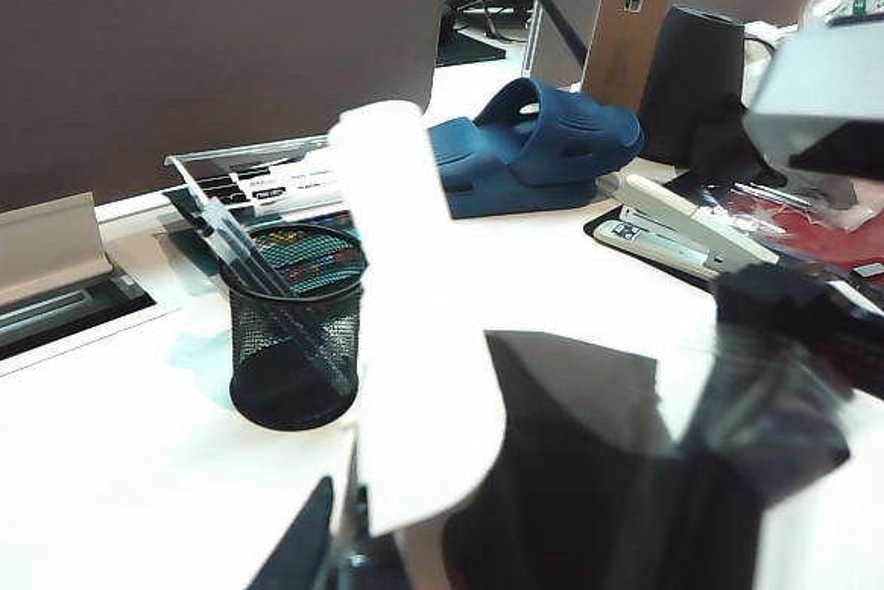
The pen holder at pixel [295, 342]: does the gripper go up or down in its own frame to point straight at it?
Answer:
It's down.
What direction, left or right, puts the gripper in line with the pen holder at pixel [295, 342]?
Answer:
That's left.
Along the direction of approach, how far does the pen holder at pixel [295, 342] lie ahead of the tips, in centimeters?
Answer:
28.3cm from the fingertips.
